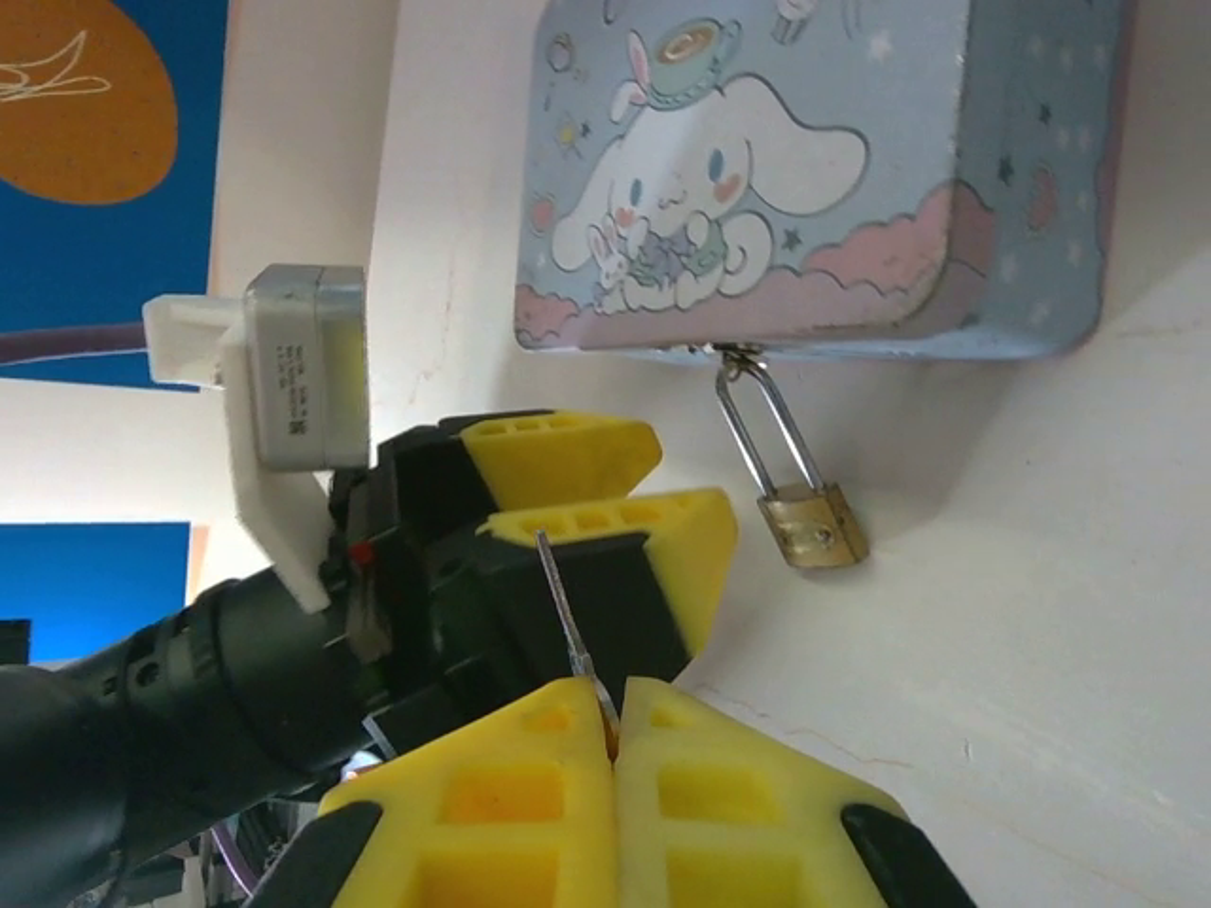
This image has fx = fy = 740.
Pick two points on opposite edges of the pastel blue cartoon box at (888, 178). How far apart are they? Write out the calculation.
Real size ≈ 18.1 cm
Edges: (526, 178), (1113, 178)
Size in the image = 1113 - 526 = 587 px
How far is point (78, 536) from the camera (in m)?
0.651
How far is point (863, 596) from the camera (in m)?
0.235
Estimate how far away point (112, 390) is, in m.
0.639
